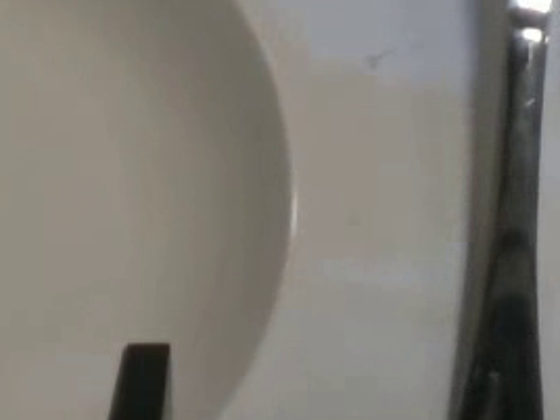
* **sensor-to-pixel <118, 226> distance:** 12 in
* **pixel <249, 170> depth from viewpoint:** 12 in
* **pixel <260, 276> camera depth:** 12 in
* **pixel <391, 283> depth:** 13 in
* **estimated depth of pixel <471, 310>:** 13 in
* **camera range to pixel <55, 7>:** 13 in
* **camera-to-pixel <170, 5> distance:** 12 in
